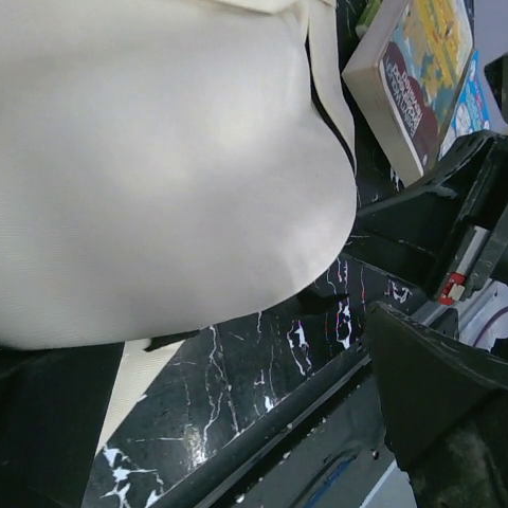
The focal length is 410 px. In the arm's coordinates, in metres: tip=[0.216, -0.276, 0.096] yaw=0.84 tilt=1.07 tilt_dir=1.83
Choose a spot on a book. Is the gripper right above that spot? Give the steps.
Book: at (403, 74)
Where the gripper would land: (120, 288)
Error right in the picture: about 0.234 m
Error up in the picture: about 0.165 m
Picture right, in the arm's axes = (cos(yaw), sin(yaw)) = (cos(0.84), sin(0.84)) = (0.667, 0.745)
Picture up, in the arm's axes = (-sin(yaw), cos(yaw)) = (-0.745, 0.667)
Move = error right * picture right + error up * picture up = 0.234 * (0.667, 0.745) + 0.165 * (-0.745, 0.667) = (0.033, 0.284) m
New position = tip + move = (0.216, -0.276) + (0.033, 0.284) = (0.249, 0.008) m
Length of the move = sqrt(0.033^2 + 0.284^2) = 0.286 m
Lined up (within 0.02 m)? 0.286 >= 0.02, so no
